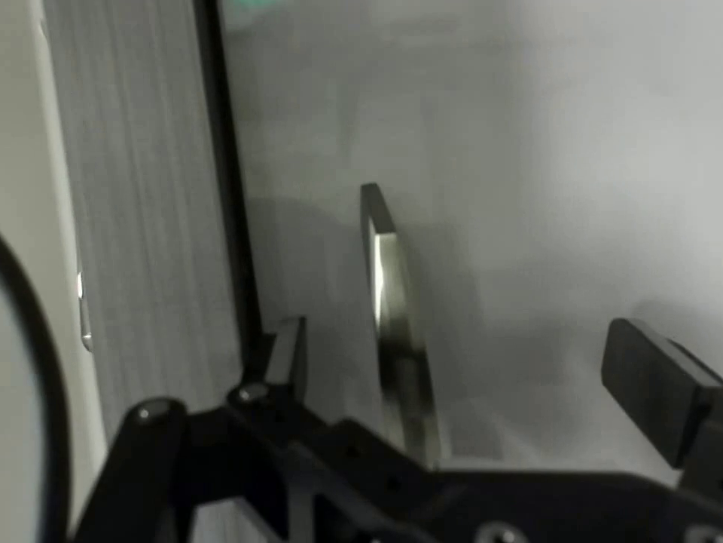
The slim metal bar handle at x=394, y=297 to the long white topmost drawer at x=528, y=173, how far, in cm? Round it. about 7 cm
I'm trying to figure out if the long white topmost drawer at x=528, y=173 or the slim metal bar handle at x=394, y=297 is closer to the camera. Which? the slim metal bar handle
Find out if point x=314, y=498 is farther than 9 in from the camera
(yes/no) no
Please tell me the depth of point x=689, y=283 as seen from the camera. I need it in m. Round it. about 0.18 m
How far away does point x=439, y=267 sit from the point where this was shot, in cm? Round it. about 18 cm
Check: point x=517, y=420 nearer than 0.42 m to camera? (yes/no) yes
